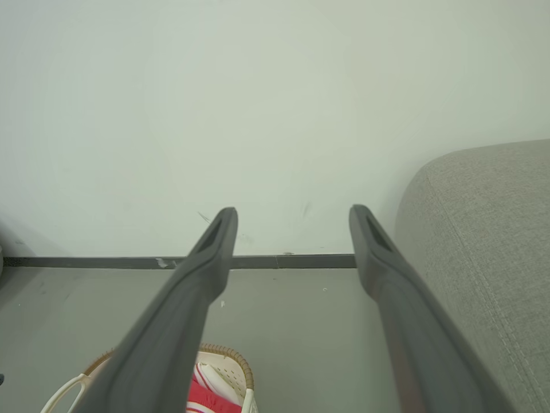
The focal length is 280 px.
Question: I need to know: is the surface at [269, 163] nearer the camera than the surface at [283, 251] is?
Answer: Yep.

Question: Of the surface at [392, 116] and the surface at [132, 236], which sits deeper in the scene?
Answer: The surface at [132, 236].

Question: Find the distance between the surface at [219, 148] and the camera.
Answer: 0.564 m.

